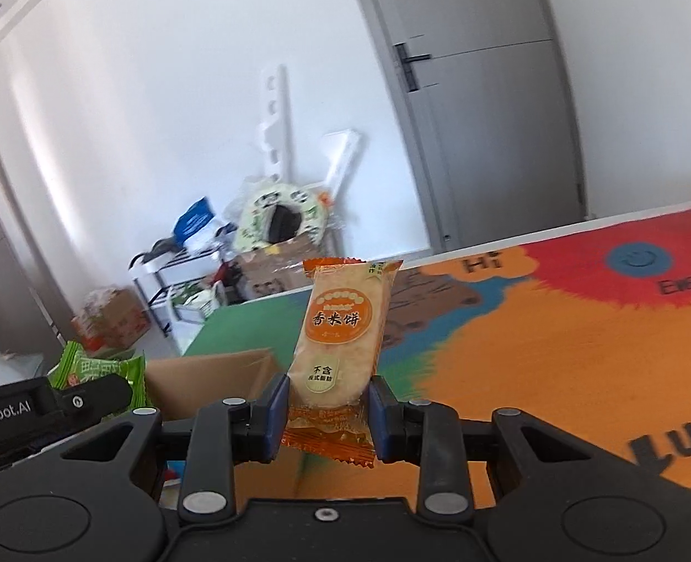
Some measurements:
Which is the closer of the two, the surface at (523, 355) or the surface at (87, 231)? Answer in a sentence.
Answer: The nearer one is the surface at (523, 355).
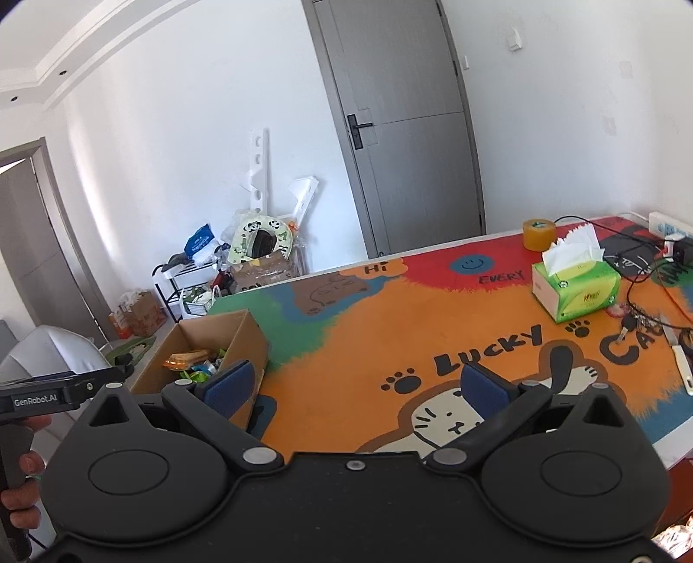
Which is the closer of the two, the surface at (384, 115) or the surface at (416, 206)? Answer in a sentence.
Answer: The nearer one is the surface at (384, 115).
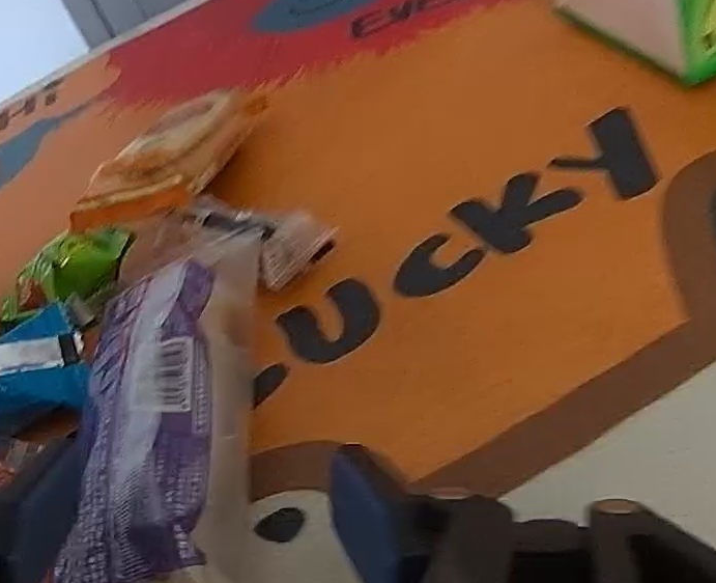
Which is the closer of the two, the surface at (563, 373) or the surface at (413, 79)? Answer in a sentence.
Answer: The nearer one is the surface at (563, 373).
